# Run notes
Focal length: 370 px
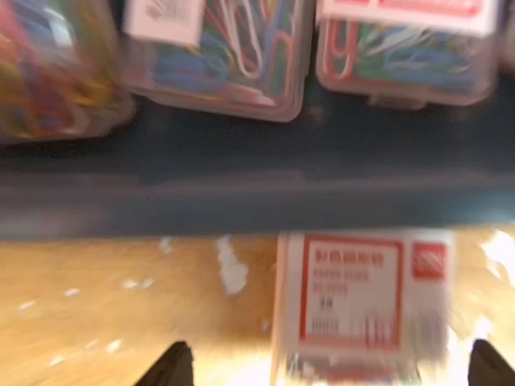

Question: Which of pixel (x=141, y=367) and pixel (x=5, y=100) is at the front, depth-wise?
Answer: Pixel (x=5, y=100).

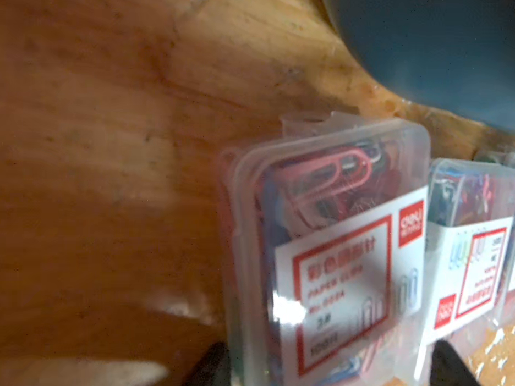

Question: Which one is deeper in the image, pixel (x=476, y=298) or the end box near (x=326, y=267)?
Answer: Pixel (x=476, y=298).

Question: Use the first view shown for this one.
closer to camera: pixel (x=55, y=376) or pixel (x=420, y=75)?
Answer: Pixel (x=420, y=75).

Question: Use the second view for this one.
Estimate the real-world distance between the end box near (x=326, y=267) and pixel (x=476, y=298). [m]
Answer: 0.079 meters.

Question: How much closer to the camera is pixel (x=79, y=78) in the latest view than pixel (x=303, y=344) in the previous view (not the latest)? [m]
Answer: 0.041 meters.

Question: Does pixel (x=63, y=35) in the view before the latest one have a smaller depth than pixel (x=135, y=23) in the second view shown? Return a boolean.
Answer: False

